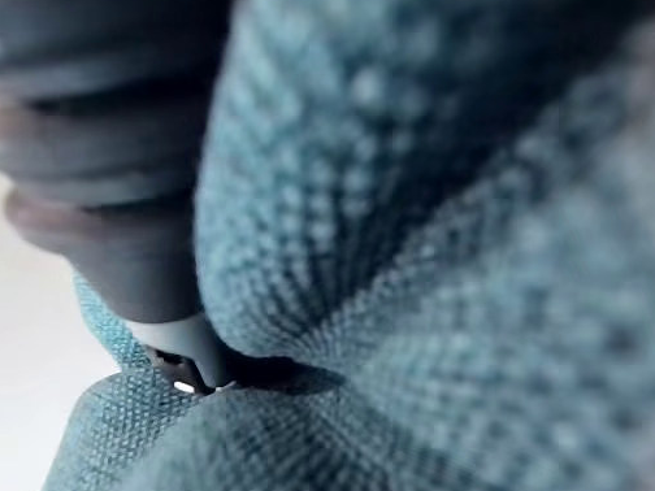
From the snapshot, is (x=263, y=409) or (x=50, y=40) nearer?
(x=50, y=40)

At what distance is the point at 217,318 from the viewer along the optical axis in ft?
0.236

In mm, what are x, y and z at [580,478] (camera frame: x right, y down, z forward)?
(30, 28, 46)

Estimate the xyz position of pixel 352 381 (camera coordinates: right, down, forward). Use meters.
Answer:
(0.005, 0.026, 0.074)

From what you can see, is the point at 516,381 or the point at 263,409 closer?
the point at 516,381

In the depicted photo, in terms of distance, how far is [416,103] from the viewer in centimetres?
4.7

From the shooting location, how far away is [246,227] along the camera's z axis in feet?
0.200

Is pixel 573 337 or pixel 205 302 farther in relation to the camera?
pixel 205 302

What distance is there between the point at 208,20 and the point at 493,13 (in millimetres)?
38

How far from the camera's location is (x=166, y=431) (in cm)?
7.9

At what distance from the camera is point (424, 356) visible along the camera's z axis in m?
0.060

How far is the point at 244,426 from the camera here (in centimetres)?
6.8

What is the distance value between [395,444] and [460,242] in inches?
1.37

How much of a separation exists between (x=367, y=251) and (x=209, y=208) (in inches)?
1.02

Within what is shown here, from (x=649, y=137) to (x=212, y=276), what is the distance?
6.0 cm

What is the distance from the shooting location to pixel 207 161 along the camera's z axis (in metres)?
0.058

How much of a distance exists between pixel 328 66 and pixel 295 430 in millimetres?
57

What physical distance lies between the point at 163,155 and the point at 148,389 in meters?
0.064

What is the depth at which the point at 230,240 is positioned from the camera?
0.062m

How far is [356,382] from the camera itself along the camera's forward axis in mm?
73

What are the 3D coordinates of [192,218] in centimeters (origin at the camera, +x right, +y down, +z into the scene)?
(-2.4, -0.5, 6.8)
